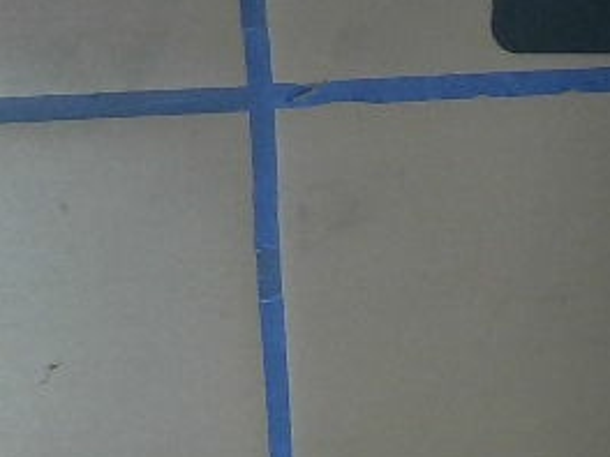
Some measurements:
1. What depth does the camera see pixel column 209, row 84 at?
16.6 in
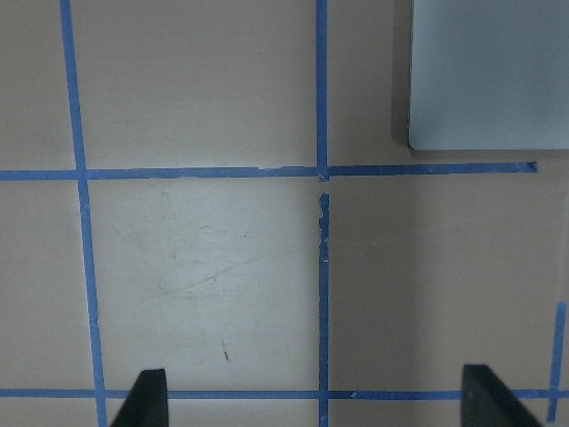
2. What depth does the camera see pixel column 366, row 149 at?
18.2 in
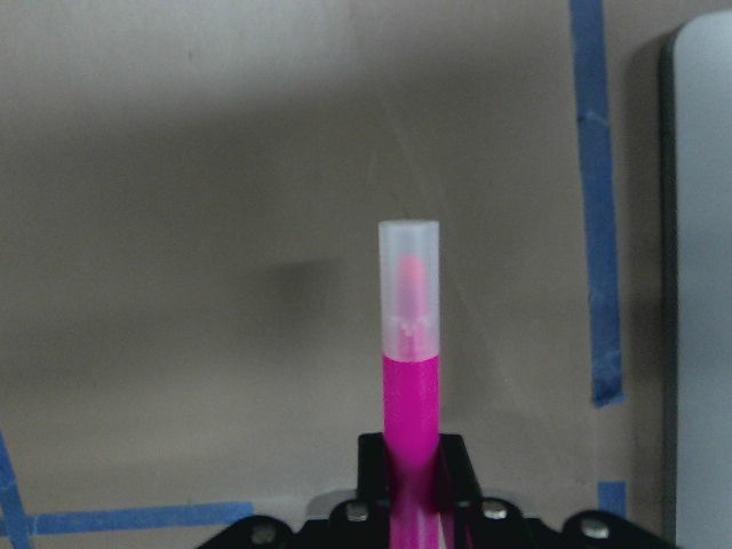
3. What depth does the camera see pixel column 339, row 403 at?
7.4 in
